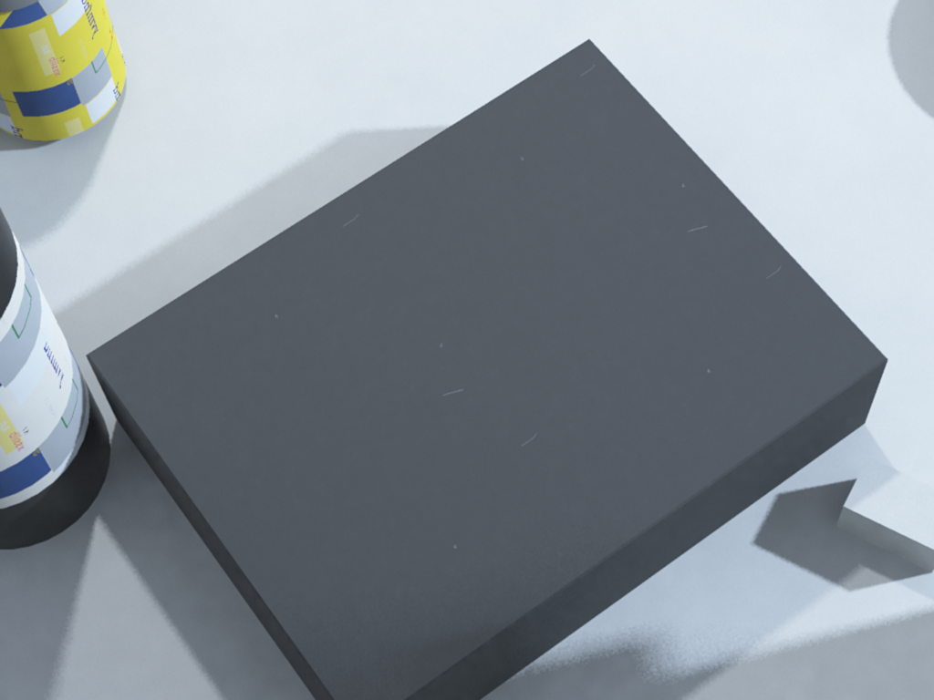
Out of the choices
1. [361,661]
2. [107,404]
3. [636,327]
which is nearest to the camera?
[361,661]

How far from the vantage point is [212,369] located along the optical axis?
27.92 inches

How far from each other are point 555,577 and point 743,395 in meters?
0.097

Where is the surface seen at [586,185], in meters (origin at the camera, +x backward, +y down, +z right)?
(-0.738, -0.063, 0.045)

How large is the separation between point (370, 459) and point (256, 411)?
4.6cm

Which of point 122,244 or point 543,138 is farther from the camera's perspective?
point 122,244

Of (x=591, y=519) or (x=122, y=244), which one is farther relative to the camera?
(x=122, y=244)

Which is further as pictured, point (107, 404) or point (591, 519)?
point (107, 404)

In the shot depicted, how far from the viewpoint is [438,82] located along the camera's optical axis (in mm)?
832

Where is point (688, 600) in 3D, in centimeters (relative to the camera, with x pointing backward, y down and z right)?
(-72.4, 9.4, 8.3)

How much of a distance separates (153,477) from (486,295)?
0.151m

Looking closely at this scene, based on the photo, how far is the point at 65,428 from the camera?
2.289ft

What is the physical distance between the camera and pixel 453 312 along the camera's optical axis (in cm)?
71.6

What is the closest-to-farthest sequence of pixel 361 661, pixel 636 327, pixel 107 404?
pixel 361 661 < pixel 636 327 < pixel 107 404

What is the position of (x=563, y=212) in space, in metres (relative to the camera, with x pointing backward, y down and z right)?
(-0.733, -0.052, 0.036)

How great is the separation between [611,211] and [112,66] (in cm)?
22.7

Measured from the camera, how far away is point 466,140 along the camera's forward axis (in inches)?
29.50

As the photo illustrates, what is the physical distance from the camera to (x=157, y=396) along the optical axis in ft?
2.313

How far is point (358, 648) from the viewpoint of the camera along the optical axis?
660 mm

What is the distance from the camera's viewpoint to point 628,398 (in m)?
0.698

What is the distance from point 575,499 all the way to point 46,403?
188mm

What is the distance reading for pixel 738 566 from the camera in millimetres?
730

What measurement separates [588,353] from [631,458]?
44 mm
